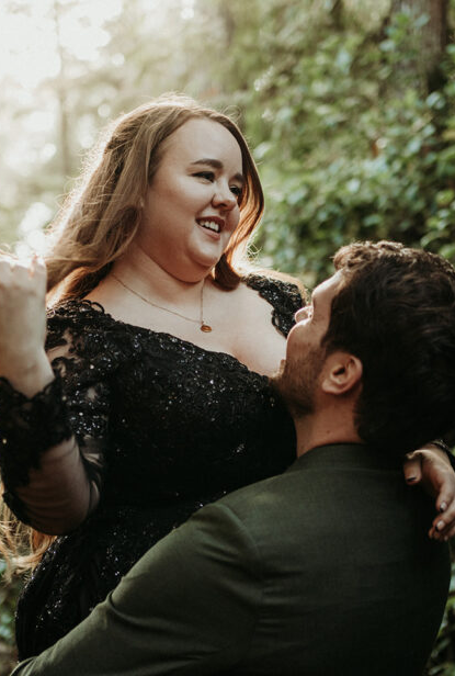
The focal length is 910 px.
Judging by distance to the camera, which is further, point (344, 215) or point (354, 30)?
point (354, 30)

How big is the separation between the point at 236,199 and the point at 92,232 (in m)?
0.37

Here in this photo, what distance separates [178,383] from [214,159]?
1.95 ft

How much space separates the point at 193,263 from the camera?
7.14 ft

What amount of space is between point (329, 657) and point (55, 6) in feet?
32.1

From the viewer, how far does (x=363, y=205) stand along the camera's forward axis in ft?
15.8

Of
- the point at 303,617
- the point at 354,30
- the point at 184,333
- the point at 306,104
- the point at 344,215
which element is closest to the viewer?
the point at 303,617

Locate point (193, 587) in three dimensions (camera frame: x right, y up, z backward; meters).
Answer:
(-0.05, -0.39, -1.39)

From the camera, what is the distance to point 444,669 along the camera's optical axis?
3.41 m

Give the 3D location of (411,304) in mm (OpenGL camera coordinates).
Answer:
(307, 55, -1531)

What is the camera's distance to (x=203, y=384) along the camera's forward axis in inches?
75.6

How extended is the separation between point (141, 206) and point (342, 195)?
2779 millimetres

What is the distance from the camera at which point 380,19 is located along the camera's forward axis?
6840 mm

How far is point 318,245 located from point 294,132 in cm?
143

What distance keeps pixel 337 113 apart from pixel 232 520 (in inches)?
178

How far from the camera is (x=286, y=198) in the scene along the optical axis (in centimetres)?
498

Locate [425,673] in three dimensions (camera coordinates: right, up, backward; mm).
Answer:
(763, -1289, -3488)

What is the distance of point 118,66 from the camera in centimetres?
1112

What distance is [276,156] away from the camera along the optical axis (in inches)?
248

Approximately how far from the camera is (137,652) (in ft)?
4.61

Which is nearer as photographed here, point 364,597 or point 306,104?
point 364,597

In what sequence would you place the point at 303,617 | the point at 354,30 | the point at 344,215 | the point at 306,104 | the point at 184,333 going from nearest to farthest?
the point at 303,617 < the point at 184,333 < the point at 344,215 < the point at 306,104 < the point at 354,30
